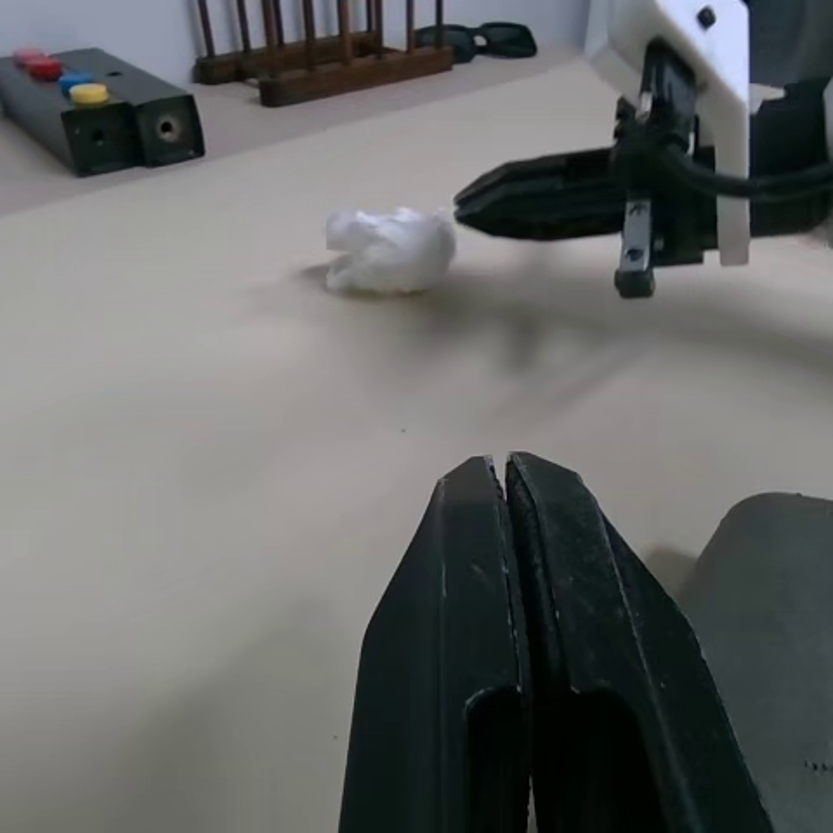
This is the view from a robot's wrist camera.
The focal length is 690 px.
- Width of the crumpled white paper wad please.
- Around 36 millimetres across.
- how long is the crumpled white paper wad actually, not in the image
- About 54 millimetres, I think.
